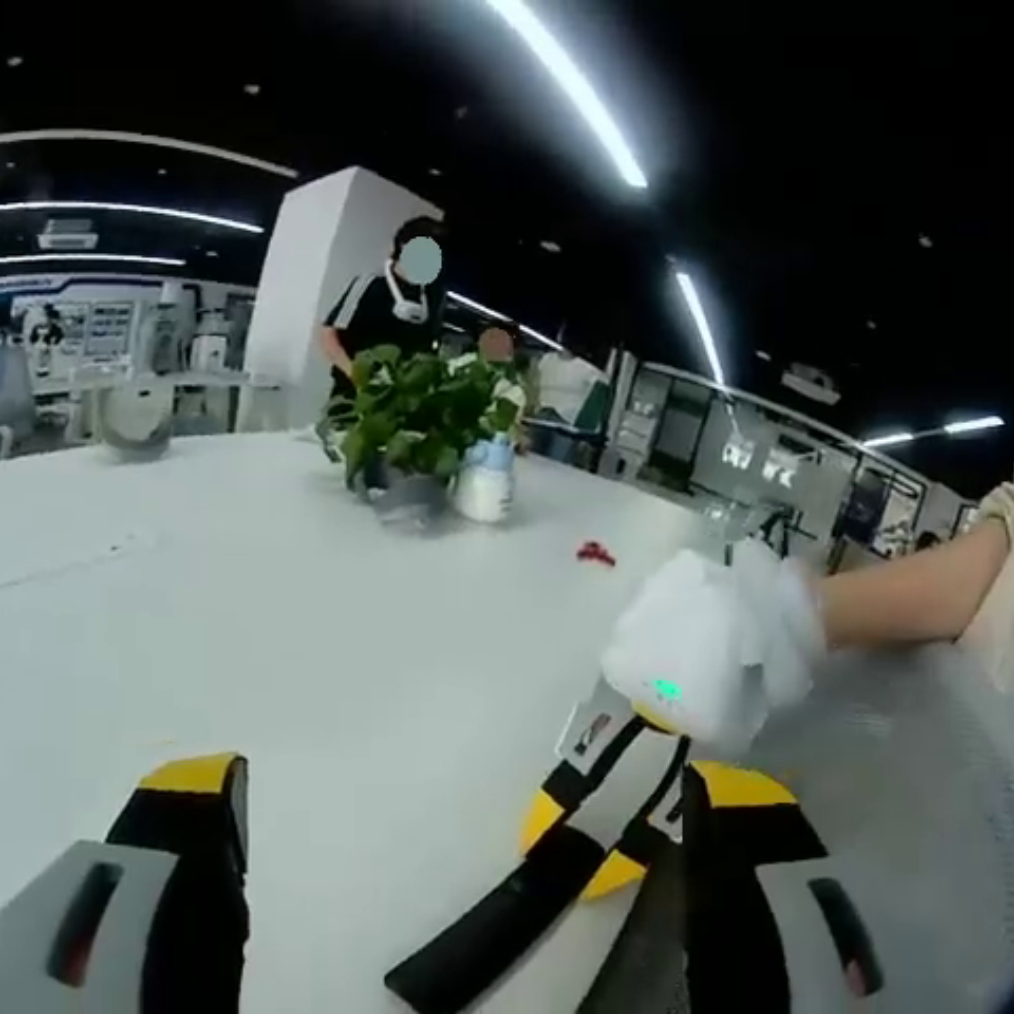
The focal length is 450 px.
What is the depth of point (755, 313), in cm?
332.4
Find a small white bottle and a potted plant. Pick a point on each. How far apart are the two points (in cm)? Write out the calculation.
Small white bottle: at (484, 484), depth ~ 75.2 cm
Potted plant: at (425, 406), depth ~ 69.7 cm
Difference in the image plane ~ 15.6 cm
Depth difference = 75.2 - 69.7 = 5.5 cm
Straight-line distance = sqrt(difference in the image plane**2 + depth difference**2) = sqrt(15.6**2 + 5.5**2) = 16.5 cm
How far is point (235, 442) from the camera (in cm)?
96.1
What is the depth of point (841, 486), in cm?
381.9
